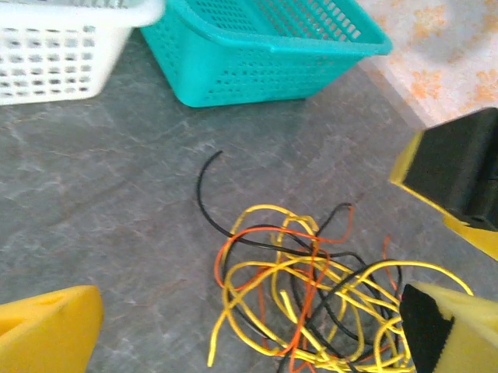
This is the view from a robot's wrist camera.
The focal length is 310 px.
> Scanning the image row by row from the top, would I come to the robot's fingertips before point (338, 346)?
yes
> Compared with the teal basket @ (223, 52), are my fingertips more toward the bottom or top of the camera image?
bottom
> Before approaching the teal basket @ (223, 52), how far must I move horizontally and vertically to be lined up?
0.020 m to the left, then 0.064 m up
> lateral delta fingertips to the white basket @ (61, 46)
0.121 m to the left
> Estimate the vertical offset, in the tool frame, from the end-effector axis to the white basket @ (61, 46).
0.069 m up
